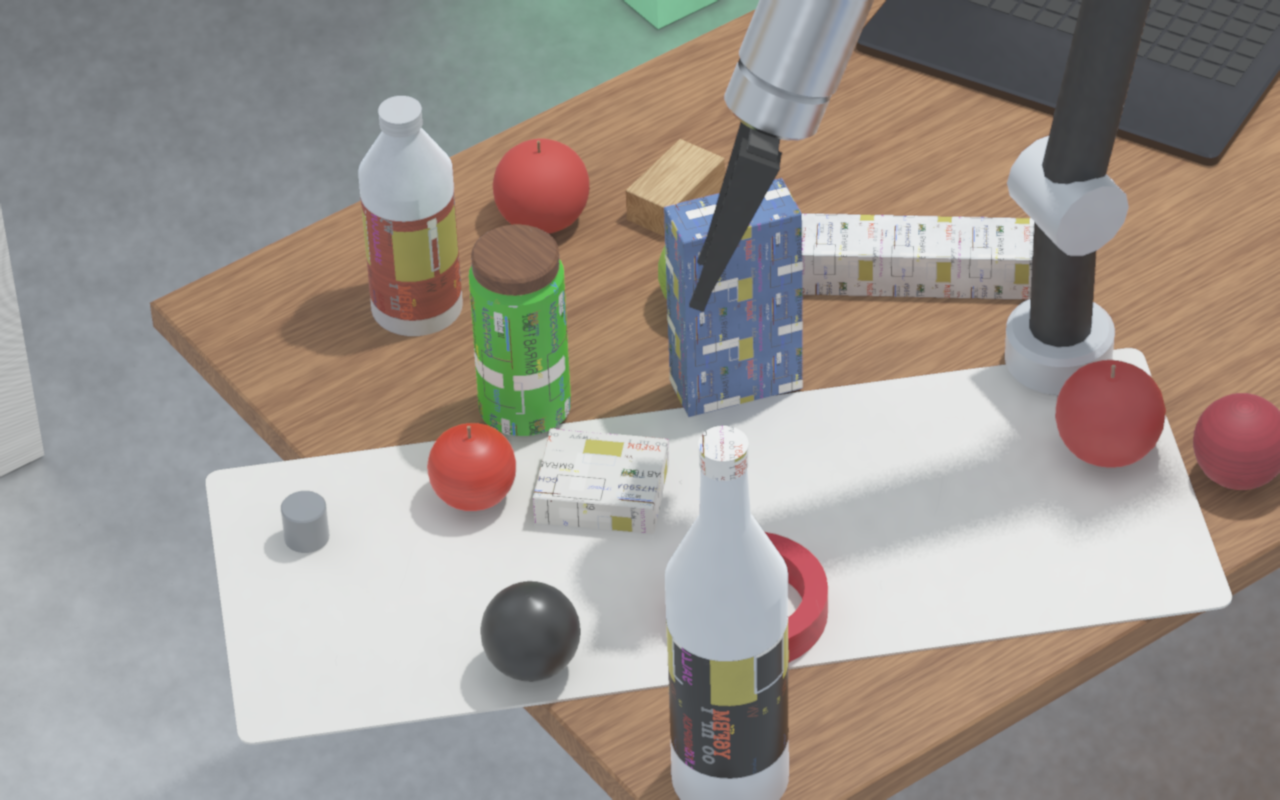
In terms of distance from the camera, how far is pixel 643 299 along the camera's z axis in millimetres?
3097

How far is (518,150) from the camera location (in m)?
3.124

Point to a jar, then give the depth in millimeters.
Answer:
[520,330], 2916 millimeters

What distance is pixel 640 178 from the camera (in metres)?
3.149

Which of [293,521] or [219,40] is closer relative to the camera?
[293,521]

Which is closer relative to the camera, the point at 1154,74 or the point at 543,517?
the point at 543,517

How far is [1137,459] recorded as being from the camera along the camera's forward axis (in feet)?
9.619

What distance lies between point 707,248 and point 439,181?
0.857ft

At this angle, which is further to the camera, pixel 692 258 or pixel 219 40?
pixel 219 40

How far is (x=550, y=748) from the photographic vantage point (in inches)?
145.28

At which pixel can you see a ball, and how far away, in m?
[530,631], 2.779 m

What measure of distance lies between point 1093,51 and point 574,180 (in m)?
0.458

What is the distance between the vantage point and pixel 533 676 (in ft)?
9.173

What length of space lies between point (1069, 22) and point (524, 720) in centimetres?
83.1

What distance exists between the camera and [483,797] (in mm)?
3652

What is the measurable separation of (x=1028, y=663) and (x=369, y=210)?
0.574m

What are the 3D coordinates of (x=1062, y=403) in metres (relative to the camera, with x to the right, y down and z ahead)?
(0.291, 0.002, 2.930)

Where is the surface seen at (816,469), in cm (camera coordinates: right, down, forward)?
(12.3, 4.8, 296.2)

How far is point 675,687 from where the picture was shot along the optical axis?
8.787 ft
